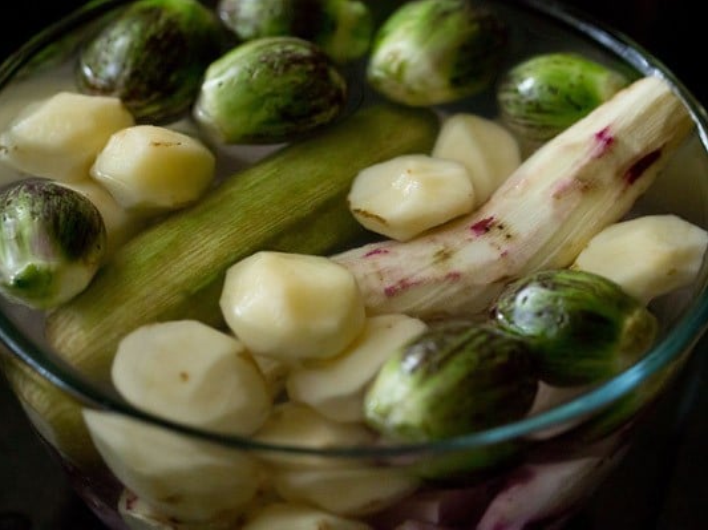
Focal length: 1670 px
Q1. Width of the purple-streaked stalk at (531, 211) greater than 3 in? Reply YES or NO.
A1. NO

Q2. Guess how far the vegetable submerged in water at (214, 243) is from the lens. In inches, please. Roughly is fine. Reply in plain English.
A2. The depth is 22 in.

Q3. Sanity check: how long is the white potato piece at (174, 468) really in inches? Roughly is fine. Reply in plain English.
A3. Looks like 2 in.

